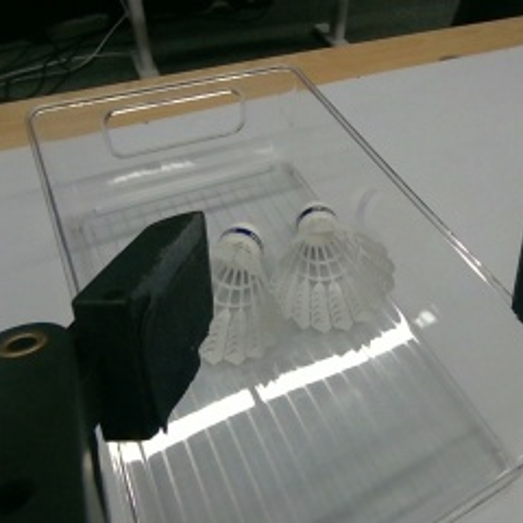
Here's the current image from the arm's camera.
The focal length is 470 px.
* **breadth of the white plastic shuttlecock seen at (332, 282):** 6 cm.
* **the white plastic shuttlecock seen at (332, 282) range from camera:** 28 cm.
